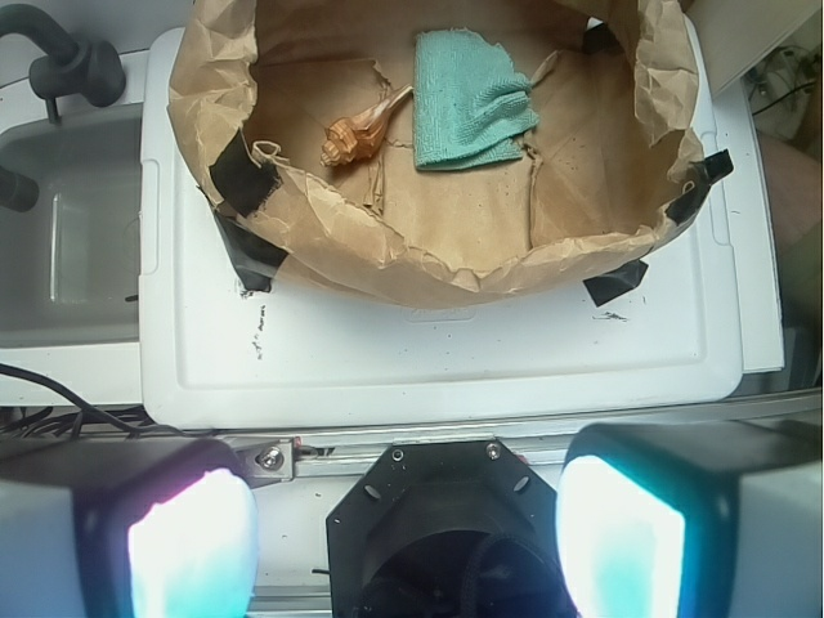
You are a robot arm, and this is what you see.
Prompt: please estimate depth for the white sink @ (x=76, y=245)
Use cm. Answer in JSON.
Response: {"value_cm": 36.8}

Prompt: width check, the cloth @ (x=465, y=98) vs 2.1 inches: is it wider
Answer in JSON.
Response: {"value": true}

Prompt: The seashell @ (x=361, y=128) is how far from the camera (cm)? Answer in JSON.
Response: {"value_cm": 27.1}

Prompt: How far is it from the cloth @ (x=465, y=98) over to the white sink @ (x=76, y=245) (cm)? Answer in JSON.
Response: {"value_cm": 35.7}

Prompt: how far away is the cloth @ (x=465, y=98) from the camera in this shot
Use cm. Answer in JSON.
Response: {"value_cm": 28.1}

